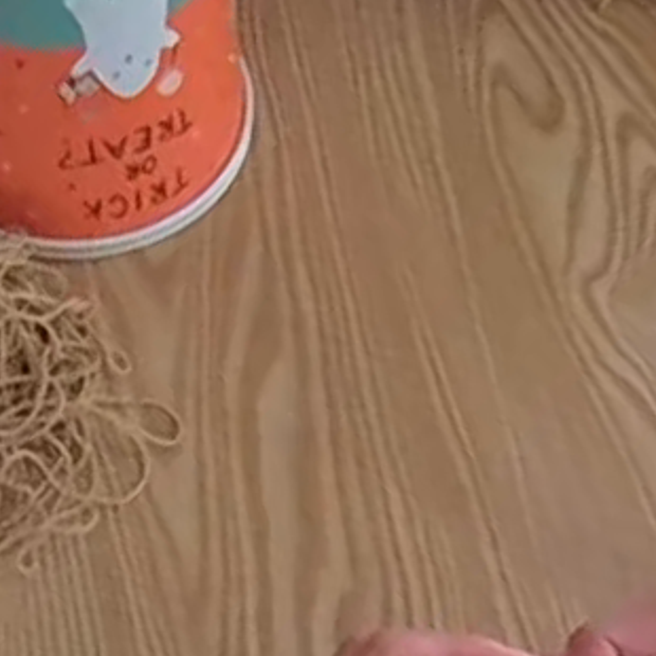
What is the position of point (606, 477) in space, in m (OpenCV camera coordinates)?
(0.113, 0.062, 0.526)

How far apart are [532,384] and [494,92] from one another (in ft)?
0.543

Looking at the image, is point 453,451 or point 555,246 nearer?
point 453,451

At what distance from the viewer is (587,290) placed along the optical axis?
0.577 metres

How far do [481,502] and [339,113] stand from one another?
210 mm

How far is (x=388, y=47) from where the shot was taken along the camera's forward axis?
64.2cm

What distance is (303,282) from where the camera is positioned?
56.5 cm

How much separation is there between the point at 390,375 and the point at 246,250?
0.089 metres

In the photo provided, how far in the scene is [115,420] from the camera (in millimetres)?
511

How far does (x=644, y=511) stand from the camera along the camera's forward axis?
52.0 cm

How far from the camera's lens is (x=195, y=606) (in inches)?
18.83

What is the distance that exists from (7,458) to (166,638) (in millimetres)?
98

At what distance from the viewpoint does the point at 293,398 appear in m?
0.532

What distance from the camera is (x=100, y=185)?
1.735ft

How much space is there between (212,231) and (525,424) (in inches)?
6.46

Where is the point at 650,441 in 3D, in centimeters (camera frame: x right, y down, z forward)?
(13.3, 4.8, 53.7)

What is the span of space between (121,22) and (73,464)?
0.563 feet

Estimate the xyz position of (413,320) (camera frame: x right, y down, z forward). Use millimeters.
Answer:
(37, -2, 558)

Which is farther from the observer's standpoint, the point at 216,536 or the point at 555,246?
the point at 555,246

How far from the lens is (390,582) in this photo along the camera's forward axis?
1.616 ft
